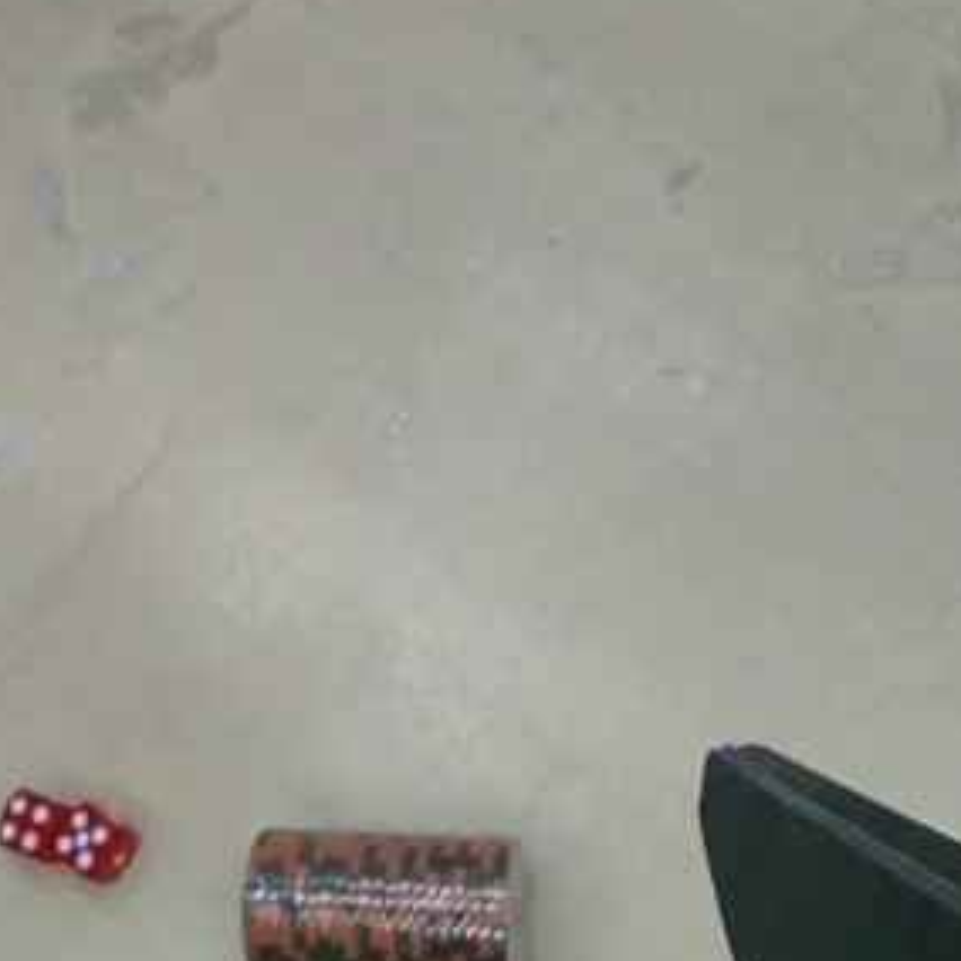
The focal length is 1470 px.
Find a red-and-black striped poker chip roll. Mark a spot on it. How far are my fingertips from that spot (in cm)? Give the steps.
Where the fingertips would meet: pixel (280, 767), depth ≈ 14.6 cm
Red-and-black striped poker chip roll: pixel (370, 908), depth ≈ 35.6 cm
Forward = object depth − fingertip depth = 35.6 − 14.6 = 21.0 cm
Right of the fingertips ≈ 1.9 cm
Down from the fingertips ≈ 8.6 cm
Total distance = √(forward² + right² + down²) = √(21.0² + 1.9² + 8.6²) = 22.8 cm
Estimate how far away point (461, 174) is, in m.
0.467
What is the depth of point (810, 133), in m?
0.434
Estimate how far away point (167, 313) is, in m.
0.484
